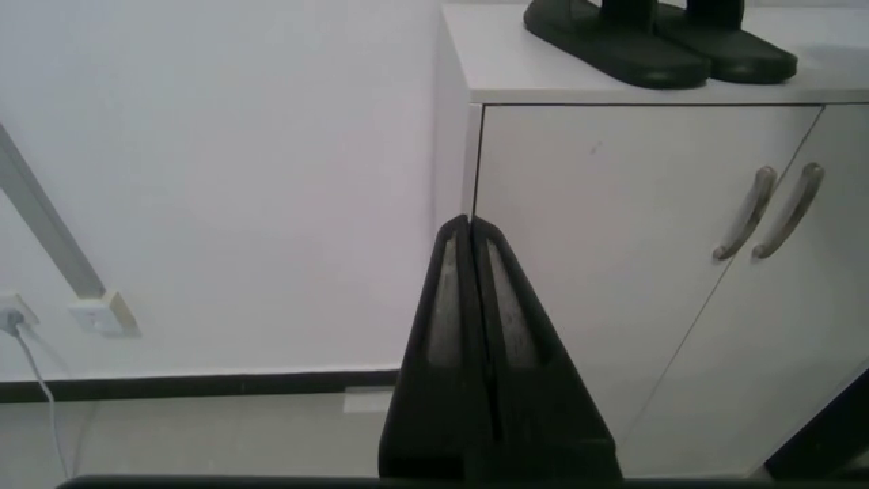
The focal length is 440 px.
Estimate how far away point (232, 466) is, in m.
0.788
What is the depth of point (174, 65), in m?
0.509
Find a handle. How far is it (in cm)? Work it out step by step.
Position in the image: (812, 171)
Opposite edges: (762, 258), (820, 166)
Size in the image = √((820 − 762)² + (258 − 166)²) = 109 px
Physical size ≈ 8.8 cm
Distance = focal length × physical size / size in the image = 440 × 8.8 / 109 = 35.5 cm
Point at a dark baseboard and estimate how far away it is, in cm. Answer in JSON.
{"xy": [308, 382], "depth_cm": 87.8}
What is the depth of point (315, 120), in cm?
56.1
